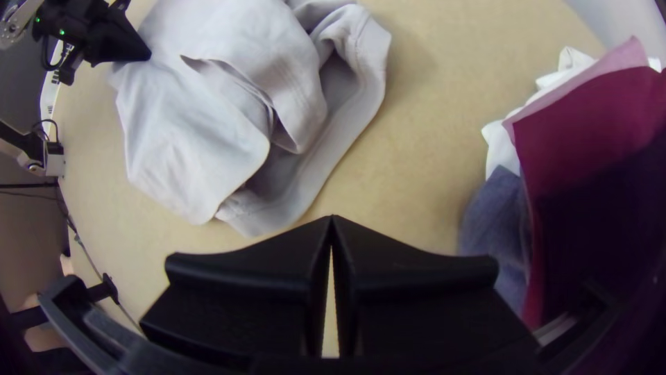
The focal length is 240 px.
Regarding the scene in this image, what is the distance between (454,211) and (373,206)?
66mm

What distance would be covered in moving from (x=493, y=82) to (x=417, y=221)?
0.440 ft

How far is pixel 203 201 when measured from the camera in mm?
155

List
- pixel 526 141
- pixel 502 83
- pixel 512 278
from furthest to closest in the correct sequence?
1. pixel 502 83
2. pixel 512 278
3. pixel 526 141

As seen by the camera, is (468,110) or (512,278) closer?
(512,278)

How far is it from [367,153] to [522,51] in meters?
0.188

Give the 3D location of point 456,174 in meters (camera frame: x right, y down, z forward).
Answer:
(0.095, 0.012, 0.167)

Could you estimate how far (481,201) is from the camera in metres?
0.143

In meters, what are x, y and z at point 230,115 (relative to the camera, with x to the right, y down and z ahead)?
(-0.080, -0.034, 0.171)

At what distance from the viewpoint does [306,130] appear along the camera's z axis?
0.513 feet

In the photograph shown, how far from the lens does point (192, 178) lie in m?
0.161

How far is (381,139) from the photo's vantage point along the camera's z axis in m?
0.177

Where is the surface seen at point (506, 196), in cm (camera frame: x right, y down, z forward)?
(12.1, 2.6, 13.3)

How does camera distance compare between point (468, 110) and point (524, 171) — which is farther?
point (468, 110)

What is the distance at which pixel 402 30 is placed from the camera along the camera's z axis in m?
0.176

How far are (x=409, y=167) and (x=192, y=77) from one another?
20.9 centimetres

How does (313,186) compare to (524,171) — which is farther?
(313,186)

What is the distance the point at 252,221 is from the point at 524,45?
11.52 inches

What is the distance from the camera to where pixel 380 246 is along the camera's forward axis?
62 mm

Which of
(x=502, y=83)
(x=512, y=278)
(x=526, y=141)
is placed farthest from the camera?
(x=502, y=83)

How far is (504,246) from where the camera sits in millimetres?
129

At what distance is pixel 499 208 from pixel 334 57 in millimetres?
169

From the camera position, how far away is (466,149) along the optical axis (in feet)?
0.547
